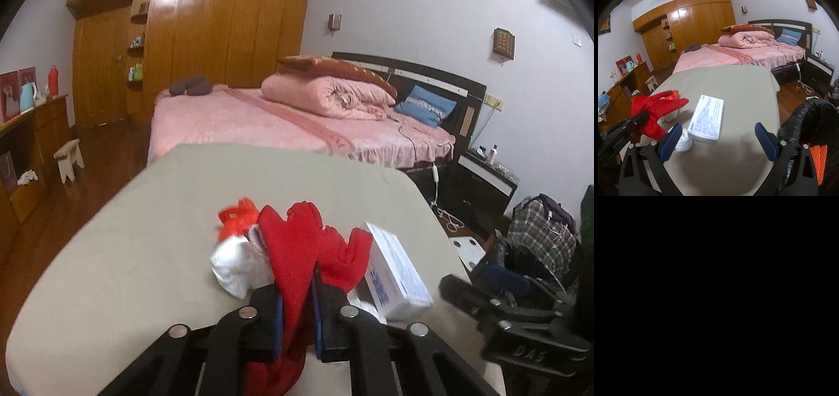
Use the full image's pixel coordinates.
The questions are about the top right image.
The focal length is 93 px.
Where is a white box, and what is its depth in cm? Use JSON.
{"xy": [708, 117], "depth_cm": 17.2}
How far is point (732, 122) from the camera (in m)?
0.20
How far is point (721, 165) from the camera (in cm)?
13.1
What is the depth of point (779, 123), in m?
0.17
